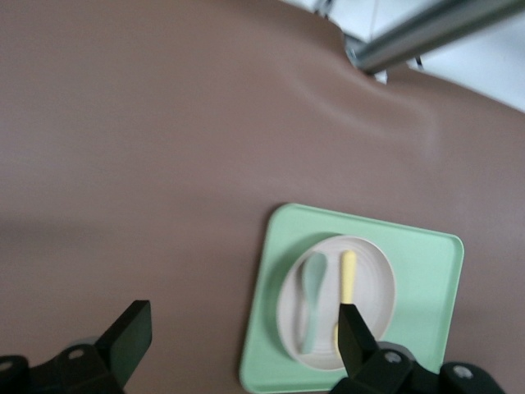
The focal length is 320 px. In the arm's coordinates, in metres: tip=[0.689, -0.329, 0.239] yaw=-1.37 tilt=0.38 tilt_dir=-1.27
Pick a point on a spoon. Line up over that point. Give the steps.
Spoon: at (314, 267)
Spot straight below the gripper: (183, 243)
Offset right in the image: about 0.171 m
Offset up in the image: about -0.044 m
Image right, in the arm's axes = (cos(yaw), sin(yaw)) = (cos(-1.37), sin(-1.37)) = (0.199, -0.980)
Image up, in the arm's axes = (-sin(yaw), cos(yaw)) = (0.980, 0.199)
Move = offset right * image right + offset up * image up = 0.171 * (0.199, -0.980) + (-0.044) * (0.980, 0.199) = (-0.009, -0.176) m
Goal = tip + move = (0.689, -0.329) + (-0.009, -0.176) = (0.680, -0.505) m
Distance to move = sqrt((-0.009)^2 + (-0.176)^2) = 0.176 m
Already lined up (within 0.02 m)? 0.176 >= 0.02, so no
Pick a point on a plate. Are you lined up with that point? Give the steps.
Plate: at (374, 282)
Spot straight below the gripper: (183, 243)
Offset right in the image: about 0.273 m
Offset up in the image: about -0.080 m
Image right, in the arm's axes = (cos(yaw), sin(yaw)) = (cos(-1.37), sin(-1.37)) = (0.199, -0.980)
Image up, in the arm's axes = (-sin(yaw), cos(yaw)) = (0.980, 0.199)
Move = offset right * image right + offset up * image up = 0.273 * (0.199, -0.980) + (-0.080) * (0.980, 0.199) = (-0.024, -0.283) m
Goal = tip + move = (0.689, -0.329) + (-0.024, -0.283) = (0.665, -0.612) m
Distance to move = sqrt((-0.024)^2 + (-0.283)^2) = 0.284 m
Lined up (within 0.02 m)? 0.284 >= 0.02, so no
